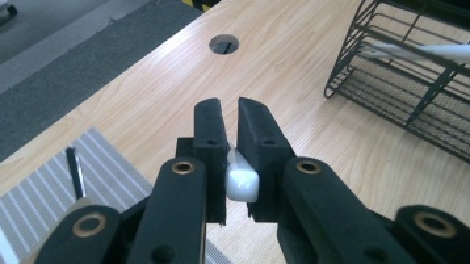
### Could you estimate how far the thin white utensil is from the camera? No need to be exact.
8 cm

